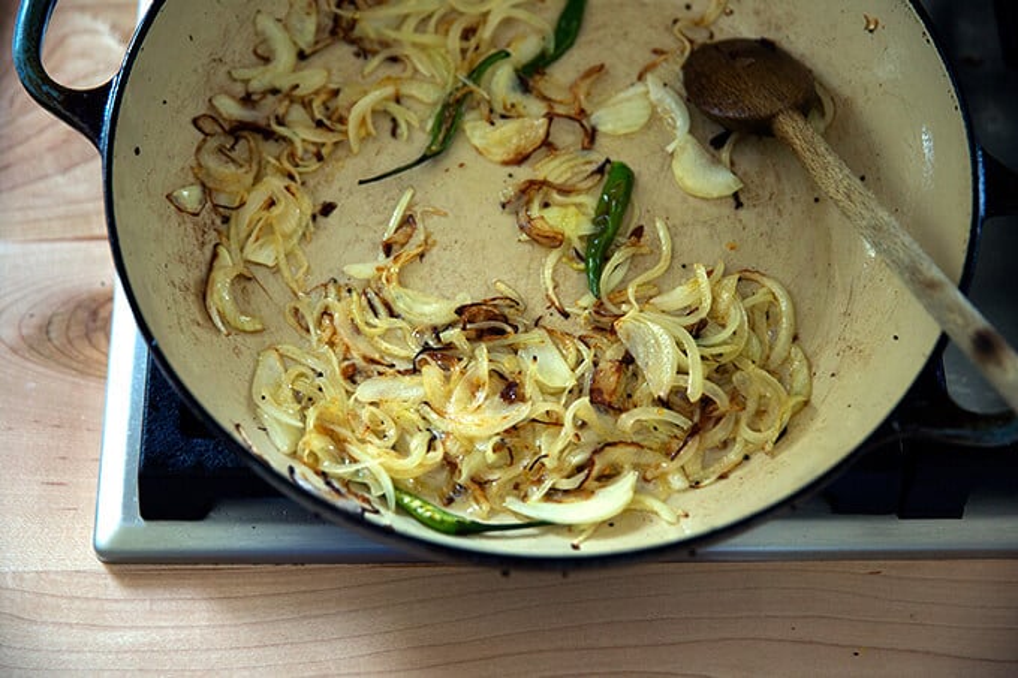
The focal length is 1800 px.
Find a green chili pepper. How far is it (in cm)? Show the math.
Pixel: (451, 520)
Opposite edges: (395, 503), (545, 524)
Apparent span = sqrt((545 - 395)^2 + (524 - 503)^2) = 151 px
Actual span: about 5.5 cm
Depth = focal length * actual span / apparent span = 1800 * 5.5 / 151 = 65.6 cm
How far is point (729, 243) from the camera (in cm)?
75.3
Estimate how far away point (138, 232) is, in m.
0.69
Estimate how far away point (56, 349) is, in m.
0.77
